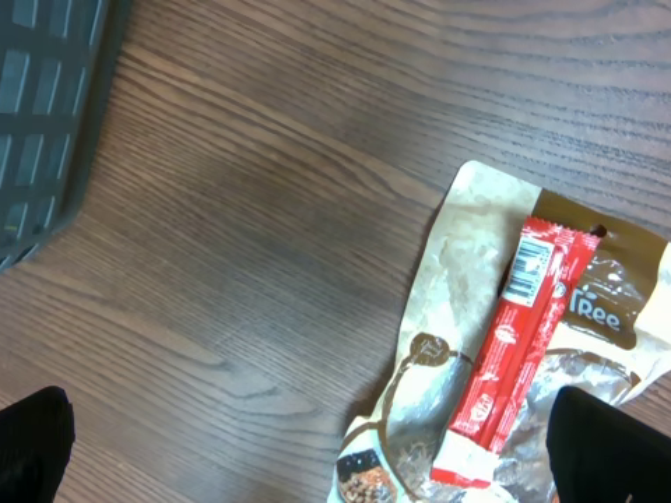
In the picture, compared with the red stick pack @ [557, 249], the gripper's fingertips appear lower.
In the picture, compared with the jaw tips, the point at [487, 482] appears lower.
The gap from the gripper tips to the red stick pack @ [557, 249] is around 18 cm.
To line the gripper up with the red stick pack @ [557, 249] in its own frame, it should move 12 cm right and 2 cm down.
